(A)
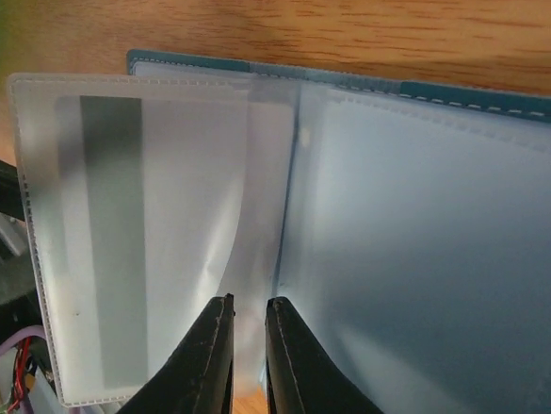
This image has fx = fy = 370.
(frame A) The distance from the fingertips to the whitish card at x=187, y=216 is 3.0 cm.
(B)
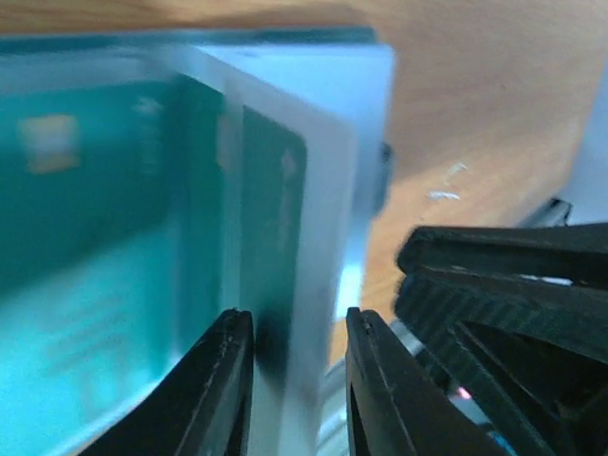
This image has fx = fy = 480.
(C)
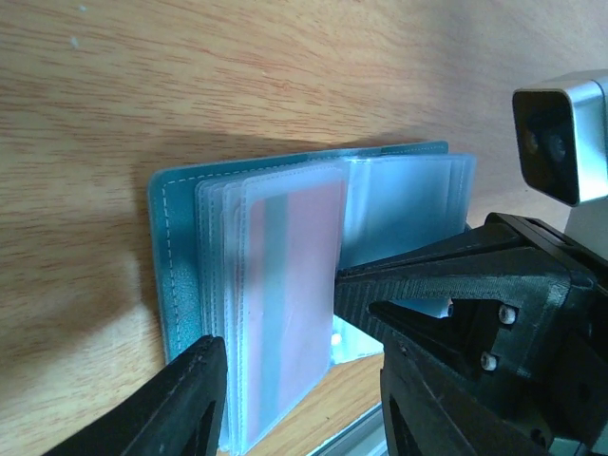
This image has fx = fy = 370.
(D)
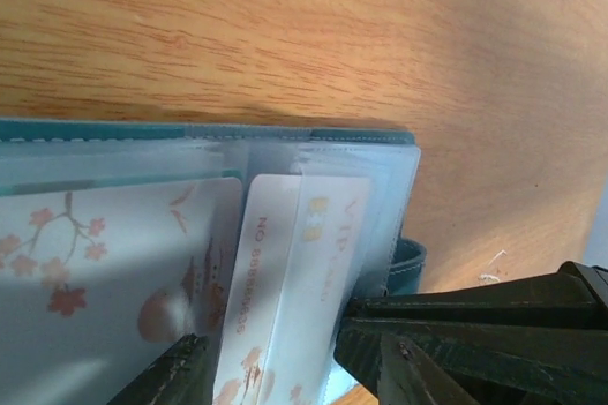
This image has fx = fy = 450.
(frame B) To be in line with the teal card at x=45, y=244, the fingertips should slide 5.1 cm left.
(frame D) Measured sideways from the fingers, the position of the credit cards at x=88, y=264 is 3.5 cm left.
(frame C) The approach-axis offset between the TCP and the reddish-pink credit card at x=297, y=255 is 3.5 cm.
